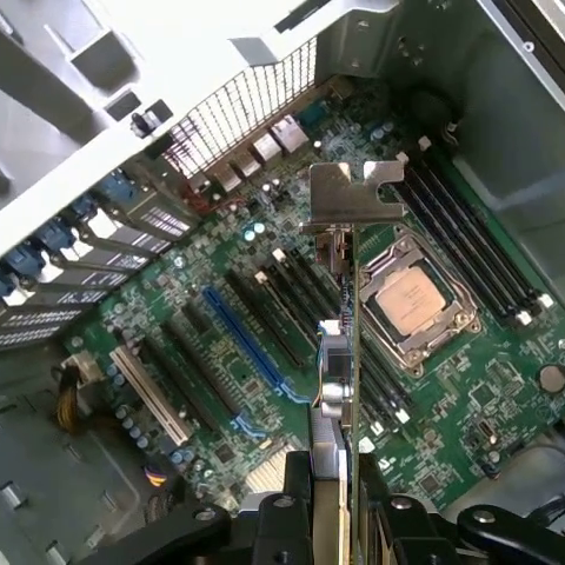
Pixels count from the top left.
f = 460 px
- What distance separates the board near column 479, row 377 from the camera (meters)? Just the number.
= 0.346
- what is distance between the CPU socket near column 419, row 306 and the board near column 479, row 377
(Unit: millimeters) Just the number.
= 71
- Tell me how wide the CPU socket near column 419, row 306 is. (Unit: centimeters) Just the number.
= 7.2
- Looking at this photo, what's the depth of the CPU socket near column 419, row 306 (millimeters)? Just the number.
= 342
